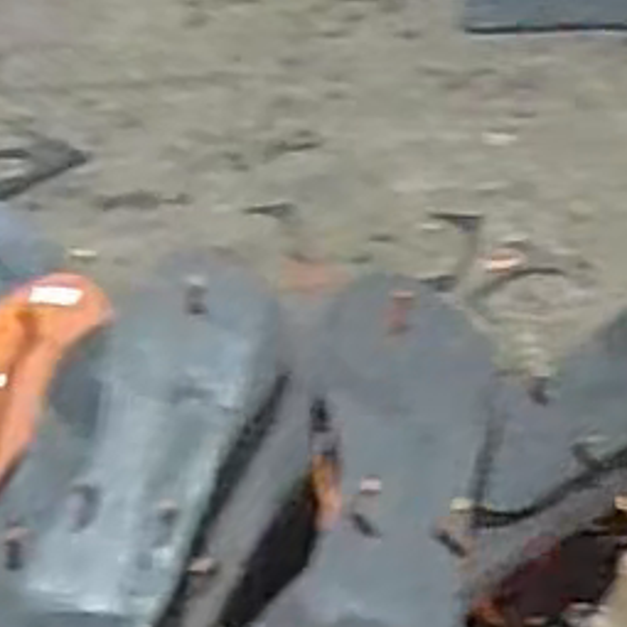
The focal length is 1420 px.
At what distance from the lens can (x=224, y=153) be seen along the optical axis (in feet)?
3.702

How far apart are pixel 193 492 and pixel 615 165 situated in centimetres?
50.1

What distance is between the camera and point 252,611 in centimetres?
71.2

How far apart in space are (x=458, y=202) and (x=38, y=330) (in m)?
0.341

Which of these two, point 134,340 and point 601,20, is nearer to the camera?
point 134,340

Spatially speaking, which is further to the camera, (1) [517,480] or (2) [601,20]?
(2) [601,20]

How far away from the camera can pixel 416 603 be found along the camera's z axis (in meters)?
0.617

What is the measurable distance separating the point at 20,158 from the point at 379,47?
31.5cm

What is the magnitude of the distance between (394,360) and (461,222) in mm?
335

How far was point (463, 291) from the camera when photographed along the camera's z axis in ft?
3.237

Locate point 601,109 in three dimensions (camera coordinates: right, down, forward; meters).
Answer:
(0.224, -0.159, 1.102)

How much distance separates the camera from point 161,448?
70.7 centimetres

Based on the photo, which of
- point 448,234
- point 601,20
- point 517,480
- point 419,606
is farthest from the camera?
point 601,20

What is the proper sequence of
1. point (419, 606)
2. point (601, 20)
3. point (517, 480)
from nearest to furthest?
point (419, 606) → point (517, 480) → point (601, 20)

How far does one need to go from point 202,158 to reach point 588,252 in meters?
0.321

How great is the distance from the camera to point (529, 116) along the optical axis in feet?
3.646

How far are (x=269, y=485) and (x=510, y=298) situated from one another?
11.84 inches

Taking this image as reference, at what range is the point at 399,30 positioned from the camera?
1.238 meters

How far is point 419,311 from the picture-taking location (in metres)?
0.748

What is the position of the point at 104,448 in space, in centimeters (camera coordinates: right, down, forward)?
(-10.3, 6.7, 70.6)

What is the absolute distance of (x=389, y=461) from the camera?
0.677 metres

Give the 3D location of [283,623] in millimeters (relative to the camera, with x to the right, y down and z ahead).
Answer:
(-15, 158, 721)
